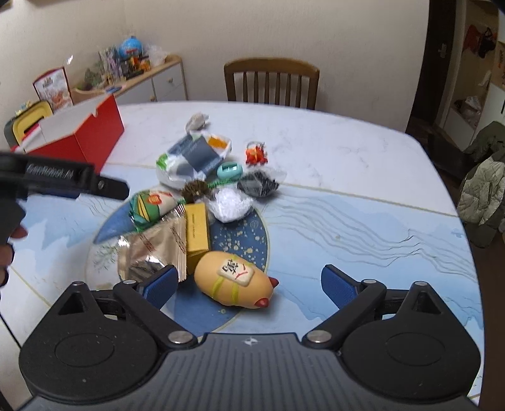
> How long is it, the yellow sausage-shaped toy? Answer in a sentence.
In the real world, the longest dimension of the yellow sausage-shaped toy is about 7.6 centimetres.
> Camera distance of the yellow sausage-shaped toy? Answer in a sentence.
In this image, the depth of the yellow sausage-shaped toy is roughly 20.3 centimetres.
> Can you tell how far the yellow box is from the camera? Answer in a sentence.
The distance between the lens and the yellow box is 26.7 centimetres.
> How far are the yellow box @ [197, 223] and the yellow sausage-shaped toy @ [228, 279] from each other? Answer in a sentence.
A straight line from the yellow box @ [197, 223] to the yellow sausage-shaped toy @ [228, 279] would be 8.9 centimetres long.
